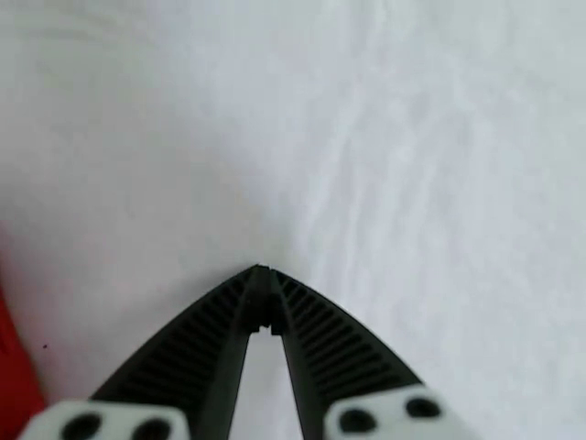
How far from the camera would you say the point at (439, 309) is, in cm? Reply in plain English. The point at (439, 309) has a depth from the camera of 16.4 cm.
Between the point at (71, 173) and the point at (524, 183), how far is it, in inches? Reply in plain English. The point at (524, 183) and the point at (71, 173) sit about 6.4 in from each other.
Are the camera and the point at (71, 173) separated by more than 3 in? Yep.
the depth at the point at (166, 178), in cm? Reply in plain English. The point at (166, 178) is at a depth of 13.9 cm.
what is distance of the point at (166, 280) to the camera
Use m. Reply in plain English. In this image, the depth of the point at (166, 280) is roughly 0.145 m.
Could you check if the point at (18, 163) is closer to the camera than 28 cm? Yep.
